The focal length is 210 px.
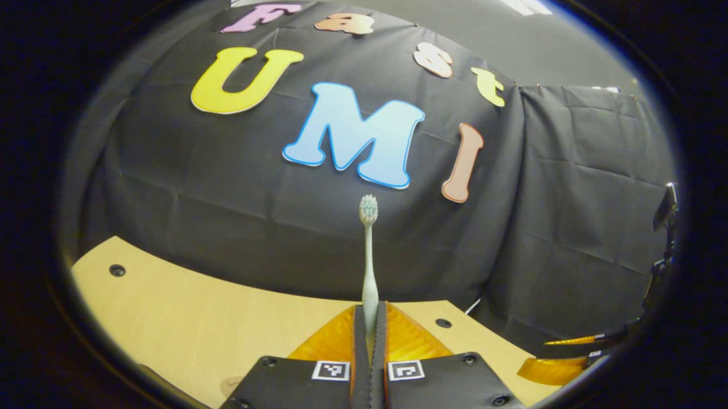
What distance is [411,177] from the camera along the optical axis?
72.0cm

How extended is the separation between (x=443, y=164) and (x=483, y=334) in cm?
75.4

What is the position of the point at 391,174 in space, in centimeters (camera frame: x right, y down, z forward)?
(9.1, -11.5, 68.8)

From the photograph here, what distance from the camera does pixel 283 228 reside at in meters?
0.587

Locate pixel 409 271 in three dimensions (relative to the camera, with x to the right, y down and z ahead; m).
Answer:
(0.177, 0.296, 0.760)

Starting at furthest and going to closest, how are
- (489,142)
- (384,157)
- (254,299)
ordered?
(489,142) > (384,157) > (254,299)

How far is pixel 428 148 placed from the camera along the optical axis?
73.4 cm

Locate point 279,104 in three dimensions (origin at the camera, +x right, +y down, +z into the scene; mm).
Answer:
(-265, -357, 543)

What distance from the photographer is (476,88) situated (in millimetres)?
825

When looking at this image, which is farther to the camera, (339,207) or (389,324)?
(339,207)

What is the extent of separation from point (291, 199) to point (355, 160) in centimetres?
24.0

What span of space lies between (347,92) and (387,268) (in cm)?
72.3

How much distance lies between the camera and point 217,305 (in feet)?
1.092

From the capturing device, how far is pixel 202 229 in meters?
0.494

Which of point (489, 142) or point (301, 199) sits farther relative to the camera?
point (489, 142)

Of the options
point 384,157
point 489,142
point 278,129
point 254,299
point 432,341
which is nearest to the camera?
point 432,341

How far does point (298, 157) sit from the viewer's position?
0.580 metres

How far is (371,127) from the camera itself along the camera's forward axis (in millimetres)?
644

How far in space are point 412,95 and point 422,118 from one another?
11.8 cm

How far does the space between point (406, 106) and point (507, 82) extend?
0.887 meters

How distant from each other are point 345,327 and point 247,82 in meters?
0.770

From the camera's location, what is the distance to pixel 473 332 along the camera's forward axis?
52.3cm
